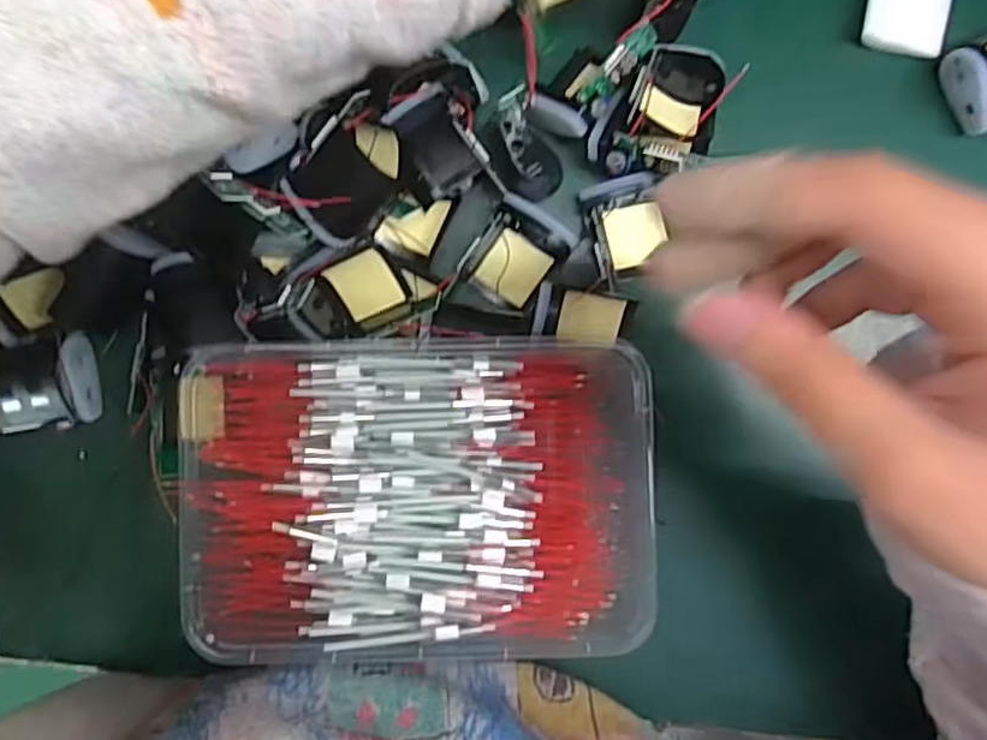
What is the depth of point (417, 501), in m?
0.25
